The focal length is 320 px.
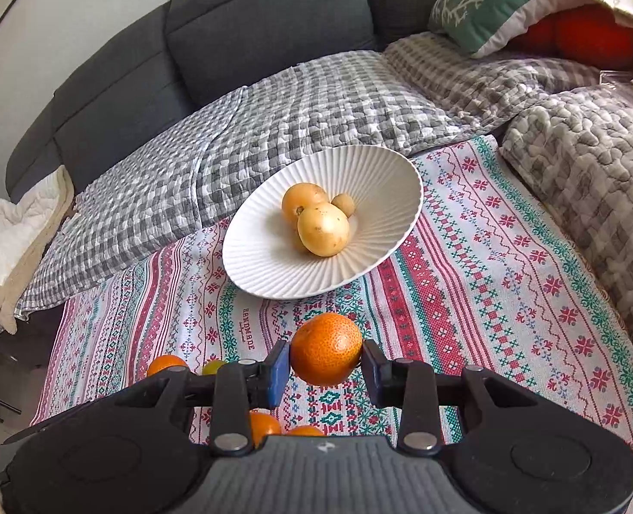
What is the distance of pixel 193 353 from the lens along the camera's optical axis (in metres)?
0.30

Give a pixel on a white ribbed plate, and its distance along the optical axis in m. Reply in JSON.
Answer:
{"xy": [371, 175], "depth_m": 0.334}

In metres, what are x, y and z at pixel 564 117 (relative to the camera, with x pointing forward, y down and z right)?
(0.227, -0.145, 0.247)

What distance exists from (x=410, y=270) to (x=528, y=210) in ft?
0.43

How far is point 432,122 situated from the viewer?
0.34m

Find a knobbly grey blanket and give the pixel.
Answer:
(595, 162)

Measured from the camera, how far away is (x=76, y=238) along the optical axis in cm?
53.9

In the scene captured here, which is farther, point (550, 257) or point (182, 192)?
point (182, 192)

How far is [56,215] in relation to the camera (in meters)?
0.86

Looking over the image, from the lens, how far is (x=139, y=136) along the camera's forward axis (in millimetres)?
836

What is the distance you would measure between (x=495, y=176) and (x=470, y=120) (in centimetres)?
8.3

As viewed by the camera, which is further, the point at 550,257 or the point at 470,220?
the point at 470,220

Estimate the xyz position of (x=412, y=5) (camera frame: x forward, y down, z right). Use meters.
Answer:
(0.586, -0.627, 0.229)

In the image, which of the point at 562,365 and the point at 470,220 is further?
the point at 470,220

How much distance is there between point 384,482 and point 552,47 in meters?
0.57

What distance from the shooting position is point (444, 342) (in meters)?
0.22

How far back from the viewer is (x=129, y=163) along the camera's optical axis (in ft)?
2.54

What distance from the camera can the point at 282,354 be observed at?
0.12m

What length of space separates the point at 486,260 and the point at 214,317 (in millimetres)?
261
